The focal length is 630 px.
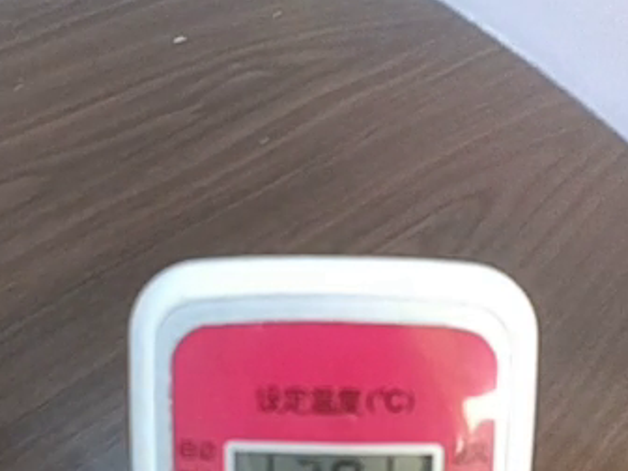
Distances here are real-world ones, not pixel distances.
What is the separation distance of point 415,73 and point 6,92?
1.124ft

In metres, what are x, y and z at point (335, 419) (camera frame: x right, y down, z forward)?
(0.003, 0.022, 0.075)

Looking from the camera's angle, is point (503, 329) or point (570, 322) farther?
point (570, 322)

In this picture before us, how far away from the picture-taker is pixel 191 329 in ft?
0.251

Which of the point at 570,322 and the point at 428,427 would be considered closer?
the point at 428,427

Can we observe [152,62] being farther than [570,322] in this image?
Yes

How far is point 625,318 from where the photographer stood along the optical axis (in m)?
0.418

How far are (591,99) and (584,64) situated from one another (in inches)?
1.84

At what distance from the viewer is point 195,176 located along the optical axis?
1.307 feet

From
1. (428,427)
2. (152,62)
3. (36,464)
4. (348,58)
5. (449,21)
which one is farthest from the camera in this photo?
(449,21)

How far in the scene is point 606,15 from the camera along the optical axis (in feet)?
1.970

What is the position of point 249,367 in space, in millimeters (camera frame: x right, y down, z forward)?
(-8, 16, 76)

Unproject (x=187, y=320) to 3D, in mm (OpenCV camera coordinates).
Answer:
(-16, 10, 77)

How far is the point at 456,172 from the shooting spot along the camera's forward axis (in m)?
0.470

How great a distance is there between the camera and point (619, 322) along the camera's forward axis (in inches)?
16.30

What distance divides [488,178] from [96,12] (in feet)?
1.165

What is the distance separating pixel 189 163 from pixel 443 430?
35.2 centimetres

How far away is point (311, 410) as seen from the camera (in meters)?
0.075

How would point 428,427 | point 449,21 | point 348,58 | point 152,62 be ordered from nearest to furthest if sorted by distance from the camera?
point 428,427, point 152,62, point 348,58, point 449,21

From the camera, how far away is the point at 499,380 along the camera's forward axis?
75 millimetres

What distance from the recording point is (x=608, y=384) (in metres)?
0.373

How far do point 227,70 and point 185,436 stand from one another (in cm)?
44.1

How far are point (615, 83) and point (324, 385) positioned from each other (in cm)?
66.2
